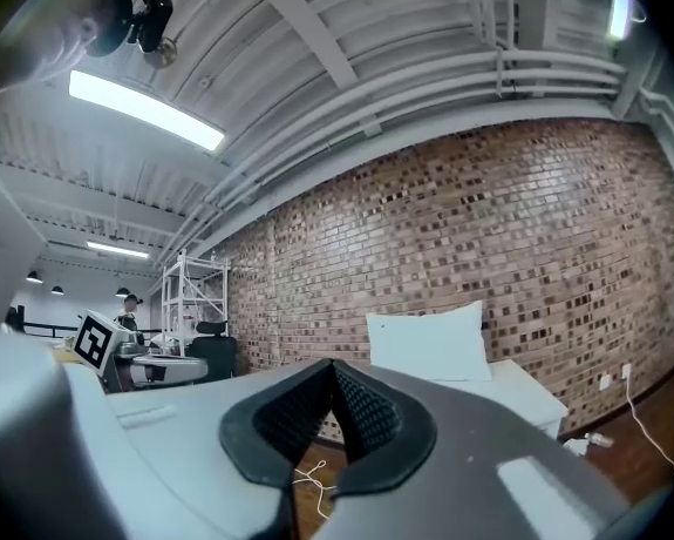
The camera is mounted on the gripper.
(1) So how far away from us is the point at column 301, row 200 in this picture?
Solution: 168.2 centimeters
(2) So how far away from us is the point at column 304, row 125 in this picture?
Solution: 113.3 centimeters
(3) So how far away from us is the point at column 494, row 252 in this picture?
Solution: 86.2 centimeters
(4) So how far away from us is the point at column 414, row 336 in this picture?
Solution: 87.8 centimeters
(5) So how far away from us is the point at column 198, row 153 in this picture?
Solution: 141.9 centimeters
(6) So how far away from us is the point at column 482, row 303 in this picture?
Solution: 86.0 centimeters
